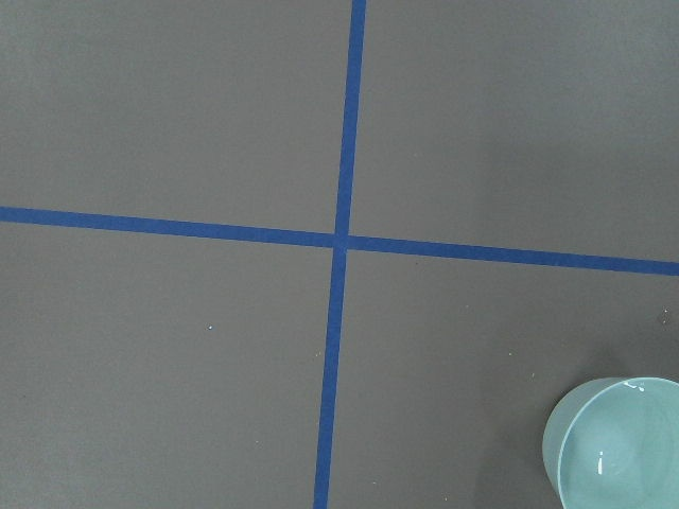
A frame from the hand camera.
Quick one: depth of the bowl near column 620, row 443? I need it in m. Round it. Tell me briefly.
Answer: 0.37m, roughly.
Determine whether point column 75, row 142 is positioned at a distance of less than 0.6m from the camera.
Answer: Yes
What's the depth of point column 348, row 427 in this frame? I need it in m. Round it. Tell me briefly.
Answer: It's 0.36m away.
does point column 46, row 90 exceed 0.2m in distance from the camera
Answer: Yes
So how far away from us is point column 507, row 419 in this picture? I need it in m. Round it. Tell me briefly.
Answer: Around 0.37m.
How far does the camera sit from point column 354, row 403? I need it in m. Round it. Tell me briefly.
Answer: I'd estimate 0.36m.
